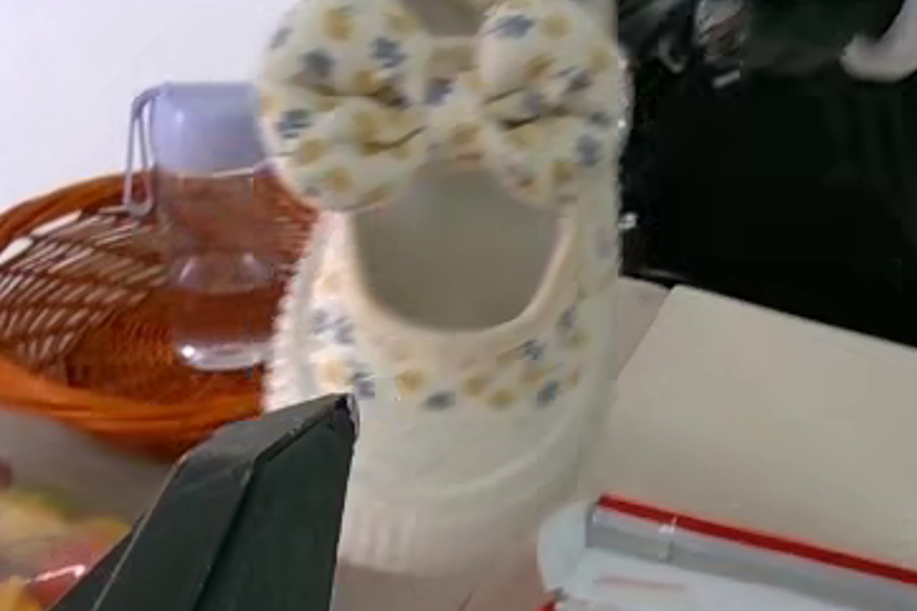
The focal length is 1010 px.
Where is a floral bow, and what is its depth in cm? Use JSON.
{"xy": [371, 100], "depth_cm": 18.9}
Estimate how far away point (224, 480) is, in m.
0.076
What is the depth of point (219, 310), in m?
0.506
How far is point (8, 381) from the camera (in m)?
0.435
